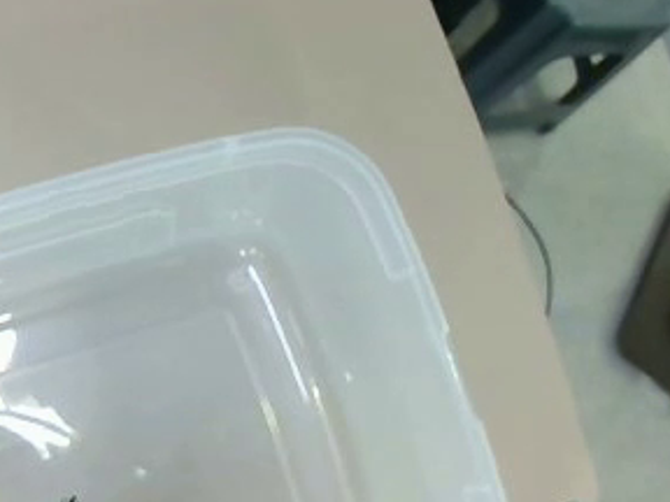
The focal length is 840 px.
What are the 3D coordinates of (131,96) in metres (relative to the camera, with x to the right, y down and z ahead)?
(-0.093, -0.072, 0.376)

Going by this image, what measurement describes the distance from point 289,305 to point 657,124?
1436 mm

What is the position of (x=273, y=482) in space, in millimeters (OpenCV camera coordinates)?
(-26, 102, 362)

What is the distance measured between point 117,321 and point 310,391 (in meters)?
0.091

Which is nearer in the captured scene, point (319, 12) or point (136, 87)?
point (136, 87)

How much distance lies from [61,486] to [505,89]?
40.24 inches

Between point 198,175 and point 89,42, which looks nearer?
point 198,175

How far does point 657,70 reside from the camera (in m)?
1.646

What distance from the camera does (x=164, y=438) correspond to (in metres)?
0.351

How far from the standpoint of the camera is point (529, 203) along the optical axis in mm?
1472

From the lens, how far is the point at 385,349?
31.6cm

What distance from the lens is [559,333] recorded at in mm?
1447

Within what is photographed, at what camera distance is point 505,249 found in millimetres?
420

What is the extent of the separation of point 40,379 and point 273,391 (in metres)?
0.102

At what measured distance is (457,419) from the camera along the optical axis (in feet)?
0.943

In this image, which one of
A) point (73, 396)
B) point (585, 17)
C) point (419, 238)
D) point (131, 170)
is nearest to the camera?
point (131, 170)

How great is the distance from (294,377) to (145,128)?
132 millimetres

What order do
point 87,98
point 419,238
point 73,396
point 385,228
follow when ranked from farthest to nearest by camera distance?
point 419,238 → point 87,98 → point 73,396 → point 385,228

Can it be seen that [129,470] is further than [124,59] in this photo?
No

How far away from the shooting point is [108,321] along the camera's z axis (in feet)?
1.160

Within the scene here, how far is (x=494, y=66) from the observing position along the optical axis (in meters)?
1.154

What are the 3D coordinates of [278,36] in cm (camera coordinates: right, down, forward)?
(-2.7, -10.6, 40.4)

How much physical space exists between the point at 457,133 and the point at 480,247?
59 mm
